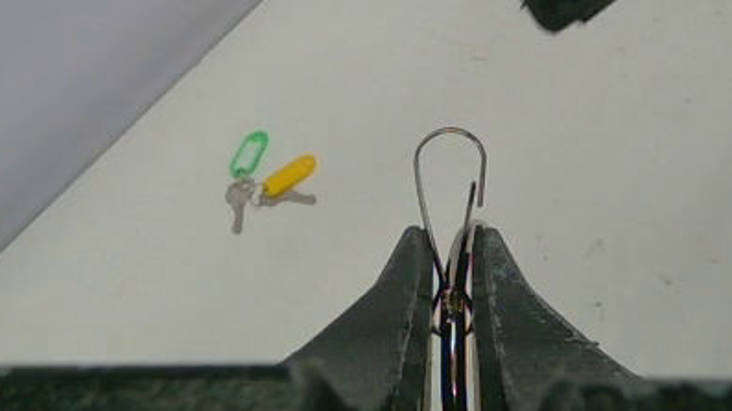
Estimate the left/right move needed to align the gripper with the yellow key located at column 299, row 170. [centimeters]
13.2 cm left
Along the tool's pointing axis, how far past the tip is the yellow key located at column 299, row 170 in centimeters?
27.5 cm
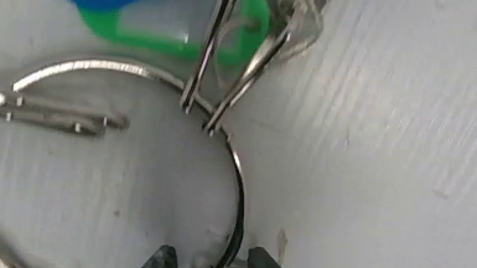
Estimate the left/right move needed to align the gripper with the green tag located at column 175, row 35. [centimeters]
1.0 cm left
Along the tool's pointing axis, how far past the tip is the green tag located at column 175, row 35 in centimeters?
3.2 cm
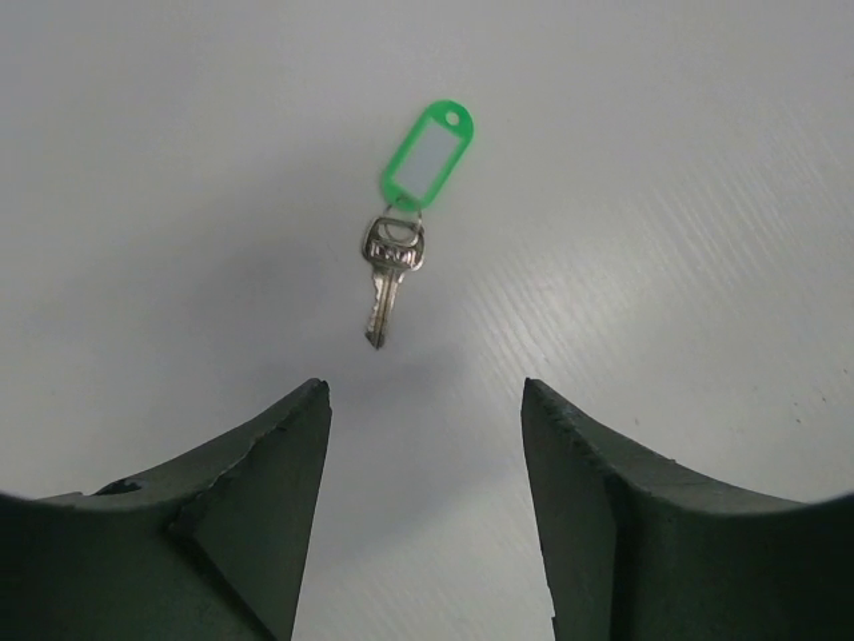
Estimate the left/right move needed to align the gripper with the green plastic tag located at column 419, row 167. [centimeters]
0.5 cm left
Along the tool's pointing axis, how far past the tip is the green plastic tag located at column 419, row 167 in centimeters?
10.1 cm
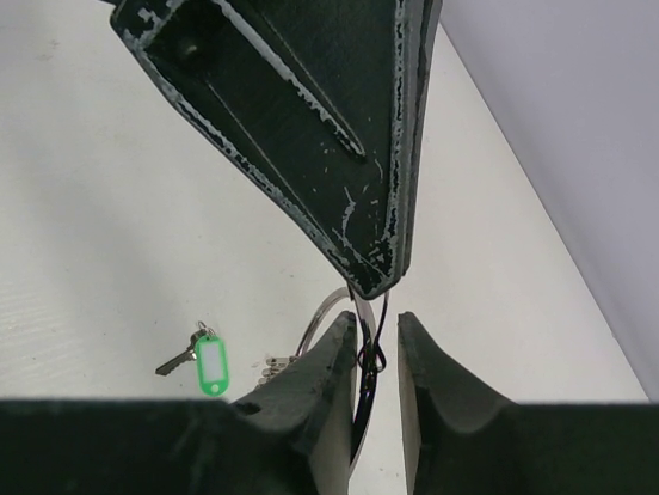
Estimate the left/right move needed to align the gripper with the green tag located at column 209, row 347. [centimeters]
13.6 cm left
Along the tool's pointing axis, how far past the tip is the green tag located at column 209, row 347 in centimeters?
10.3 cm
